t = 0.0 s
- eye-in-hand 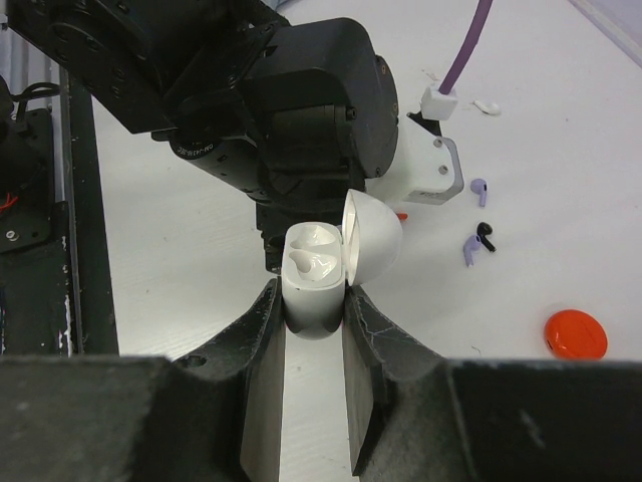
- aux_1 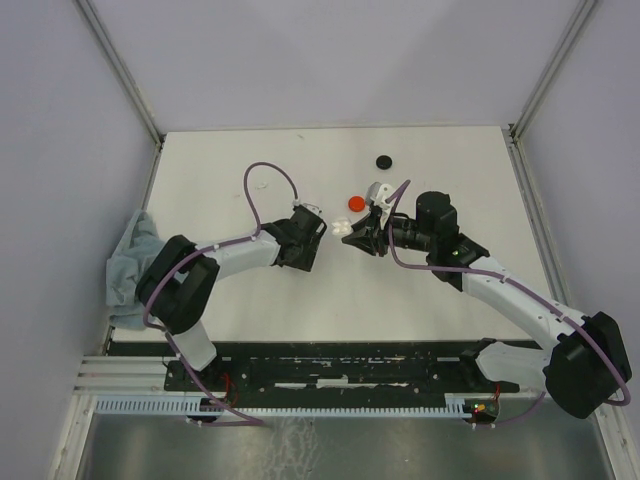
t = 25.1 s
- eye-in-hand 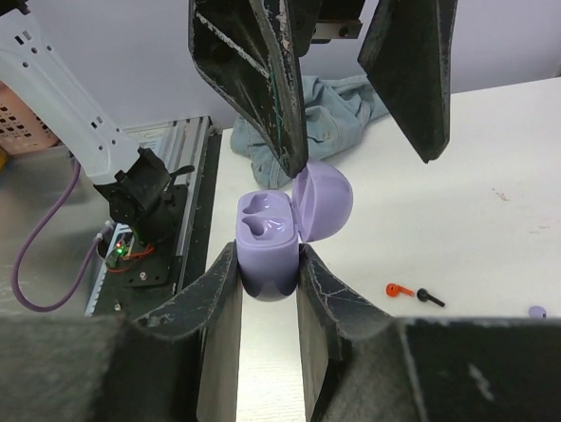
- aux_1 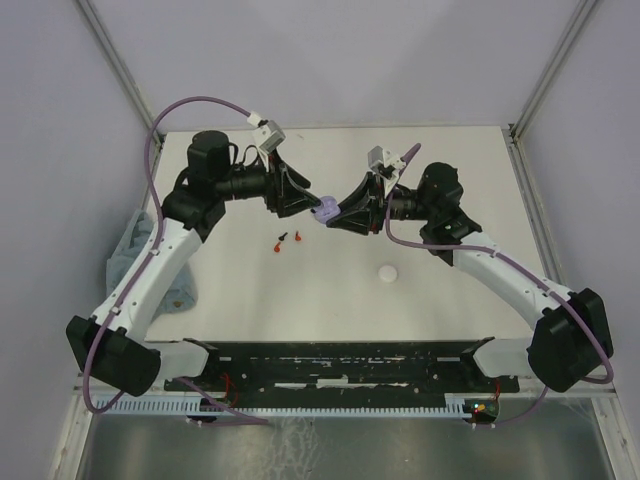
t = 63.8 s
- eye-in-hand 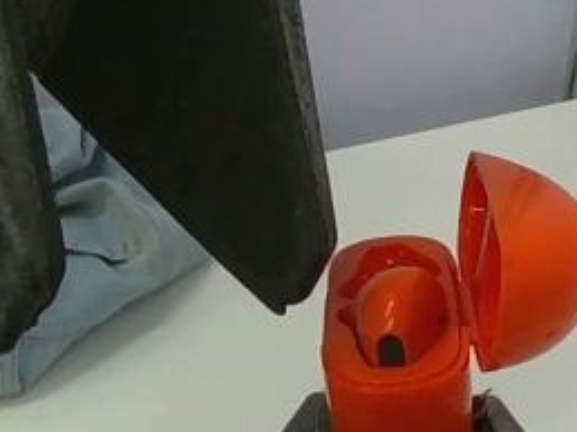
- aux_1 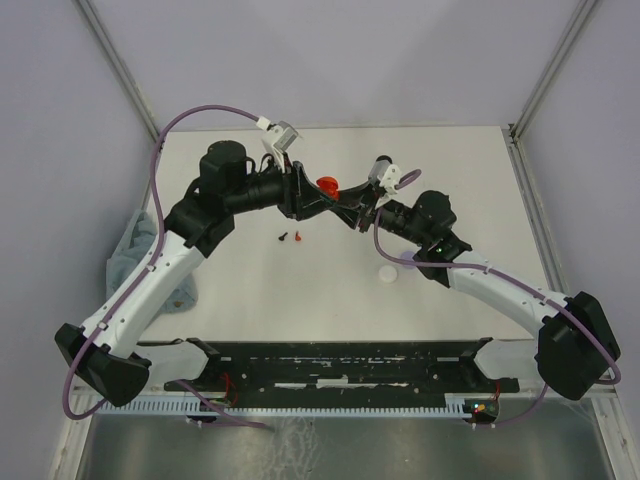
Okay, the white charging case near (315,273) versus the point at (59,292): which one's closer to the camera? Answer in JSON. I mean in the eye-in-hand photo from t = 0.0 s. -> {"answer": "white charging case near (315,273)"}
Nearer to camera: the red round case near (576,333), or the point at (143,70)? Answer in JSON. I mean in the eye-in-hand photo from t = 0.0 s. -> {"answer": "point at (143,70)"}
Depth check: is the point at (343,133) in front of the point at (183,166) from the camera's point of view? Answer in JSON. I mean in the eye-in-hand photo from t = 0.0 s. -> {"answer": true}
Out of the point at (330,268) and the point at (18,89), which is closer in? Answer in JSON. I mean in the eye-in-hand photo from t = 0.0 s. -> {"answer": "point at (330,268)"}
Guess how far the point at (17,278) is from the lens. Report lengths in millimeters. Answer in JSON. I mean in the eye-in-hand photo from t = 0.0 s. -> {"answer_mm": 386}
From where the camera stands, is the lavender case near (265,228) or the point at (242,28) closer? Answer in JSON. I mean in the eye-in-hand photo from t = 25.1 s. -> {"answer": "lavender case near (265,228)"}
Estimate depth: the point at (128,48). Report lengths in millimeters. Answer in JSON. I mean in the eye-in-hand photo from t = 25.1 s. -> {"answer_mm": 677}
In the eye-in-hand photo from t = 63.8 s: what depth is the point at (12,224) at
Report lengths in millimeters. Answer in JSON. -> {"answer_mm": 83}
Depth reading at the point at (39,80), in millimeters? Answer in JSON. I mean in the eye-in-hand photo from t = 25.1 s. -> {"answer_mm": 371}
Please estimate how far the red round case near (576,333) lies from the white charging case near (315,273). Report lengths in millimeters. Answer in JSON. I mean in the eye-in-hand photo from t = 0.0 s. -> {"answer_mm": 316}
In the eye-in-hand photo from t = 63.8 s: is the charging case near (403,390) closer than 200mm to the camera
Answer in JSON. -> {"answer": true}
